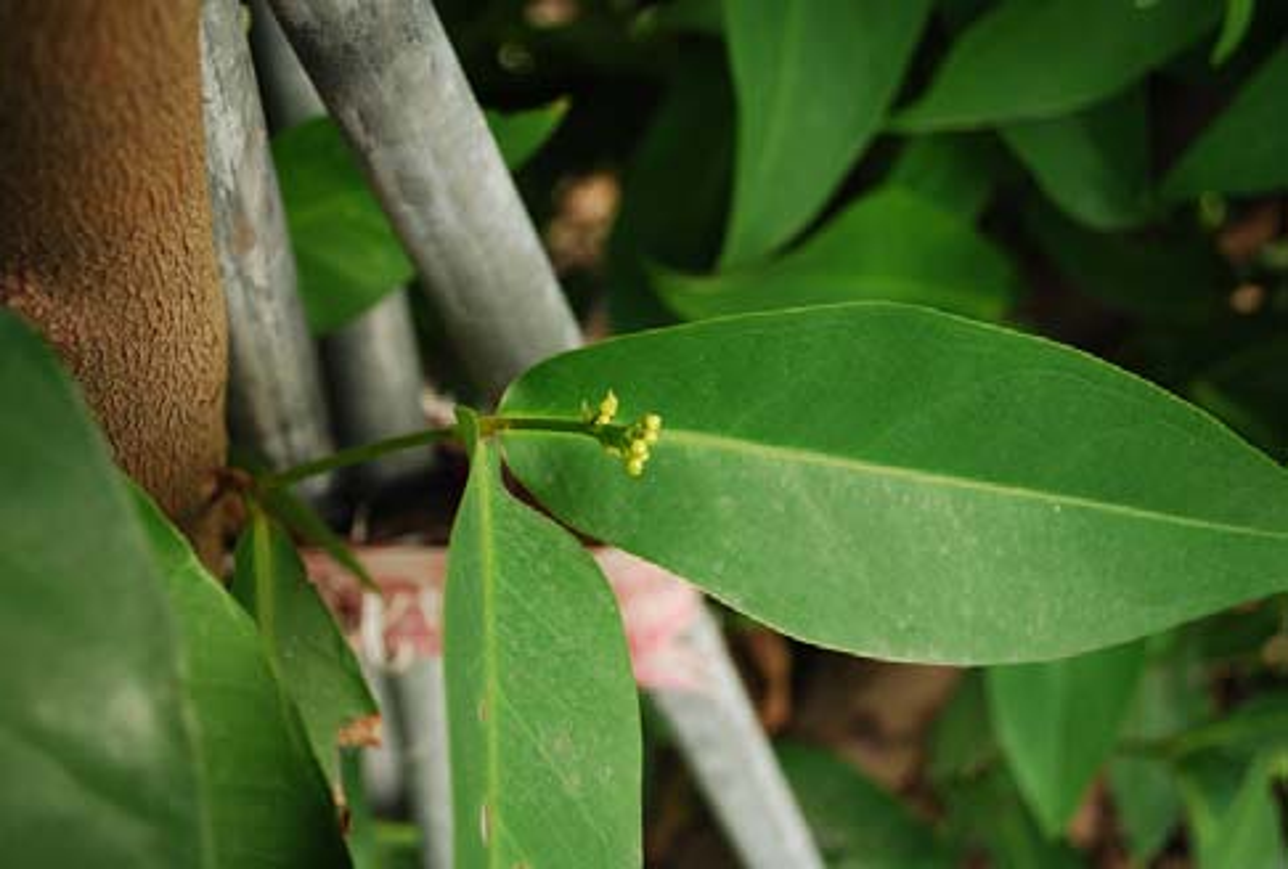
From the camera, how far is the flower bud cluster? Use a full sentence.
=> The camera depth at the flower bud cluster is 14.5 inches.
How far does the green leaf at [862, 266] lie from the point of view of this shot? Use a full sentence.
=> Along the camera's viewing axis, the green leaf at [862, 266] is 21.6 inches out.
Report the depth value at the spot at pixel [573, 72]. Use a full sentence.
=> The range from the camera to the spot at pixel [573, 72] is 24.7 inches.
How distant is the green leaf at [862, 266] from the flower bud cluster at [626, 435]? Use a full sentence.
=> The Euclidean distance from the flower bud cluster at [626, 435] to the green leaf at [862, 266] measures 7.6 inches.
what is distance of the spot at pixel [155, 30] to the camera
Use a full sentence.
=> From the lens, the spot at pixel [155, 30] is about 11.9 inches away.
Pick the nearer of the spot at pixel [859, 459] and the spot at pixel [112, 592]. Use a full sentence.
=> In this photo, of the spot at pixel [859, 459] and the spot at pixel [112, 592], the one closer to the camera is the spot at pixel [112, 592].
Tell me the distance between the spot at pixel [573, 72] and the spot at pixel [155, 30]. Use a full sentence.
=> The 3D distance between the spot at pixel [573, 72] and the spot at pixel [155, 30] comes to 13.0 inches.
